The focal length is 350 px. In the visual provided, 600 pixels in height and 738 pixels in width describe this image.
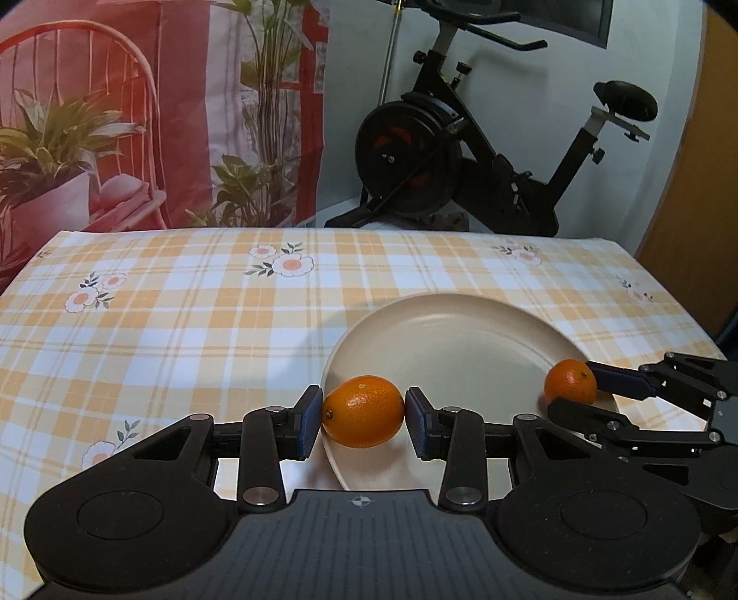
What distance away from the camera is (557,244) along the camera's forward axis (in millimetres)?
420

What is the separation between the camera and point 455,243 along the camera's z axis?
1.232 feet

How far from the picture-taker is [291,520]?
0.174 feet

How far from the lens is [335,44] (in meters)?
1.047

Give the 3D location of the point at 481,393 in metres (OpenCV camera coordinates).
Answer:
(0.079, 0.053, 0.214)

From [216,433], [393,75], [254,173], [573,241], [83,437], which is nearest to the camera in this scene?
[216,433]

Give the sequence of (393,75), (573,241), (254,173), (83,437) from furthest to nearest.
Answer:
1. (393,75)
2. (254,173)
3. (573,241)
4. (83,437)

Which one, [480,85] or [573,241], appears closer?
[573,241]

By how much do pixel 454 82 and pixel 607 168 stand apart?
0.645m

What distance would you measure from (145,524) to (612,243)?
65.4cm

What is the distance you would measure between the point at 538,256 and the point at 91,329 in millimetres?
473

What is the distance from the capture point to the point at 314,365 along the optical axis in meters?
0.226

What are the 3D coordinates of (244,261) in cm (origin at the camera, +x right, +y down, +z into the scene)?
(-11.0, -4.8, 30.9)

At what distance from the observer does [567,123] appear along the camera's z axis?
973 mm

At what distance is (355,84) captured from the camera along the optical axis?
121.7 cm

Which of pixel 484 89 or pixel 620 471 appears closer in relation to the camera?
pixel 620 471

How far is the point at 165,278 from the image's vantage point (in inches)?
10.99

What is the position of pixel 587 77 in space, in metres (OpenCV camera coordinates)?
(0.816, -0.849, 0.822)

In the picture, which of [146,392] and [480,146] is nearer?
[146,392]

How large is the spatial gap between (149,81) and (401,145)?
3.177ft

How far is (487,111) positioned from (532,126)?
7.73 inches

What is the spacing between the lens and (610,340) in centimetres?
27.2
